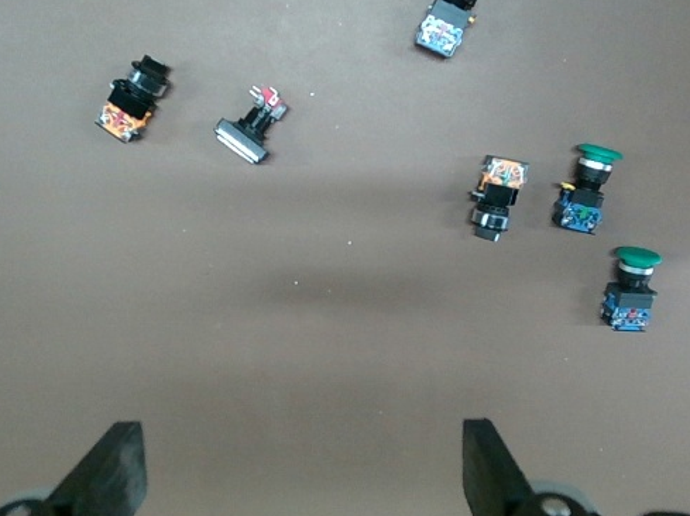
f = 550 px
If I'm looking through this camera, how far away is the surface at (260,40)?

About 485 mm.

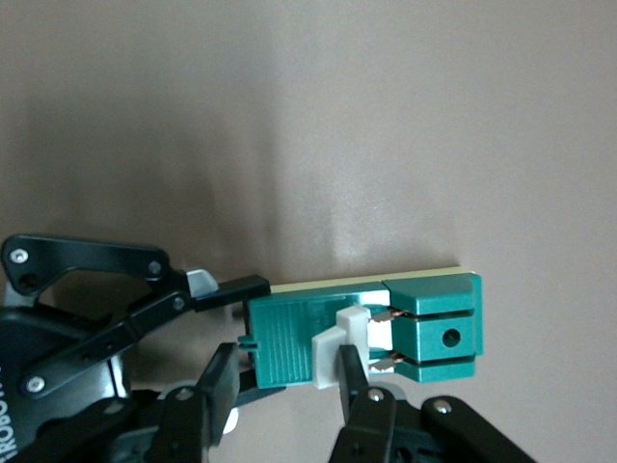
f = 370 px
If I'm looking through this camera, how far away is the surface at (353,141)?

About 200 mm.

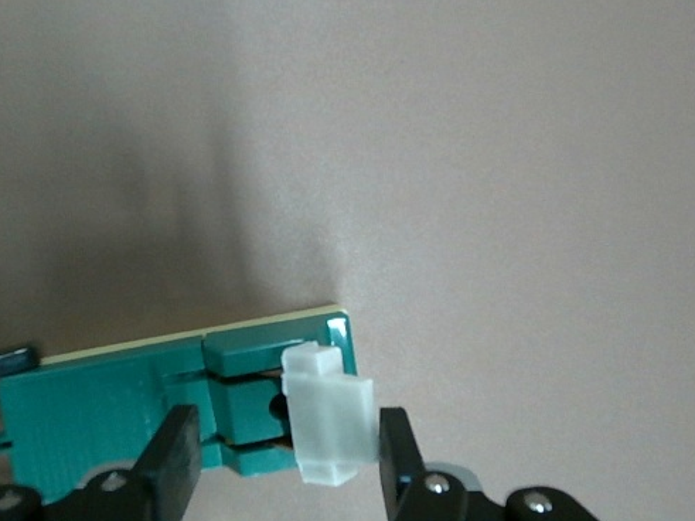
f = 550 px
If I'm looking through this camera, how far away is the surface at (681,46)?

About 246 mm.

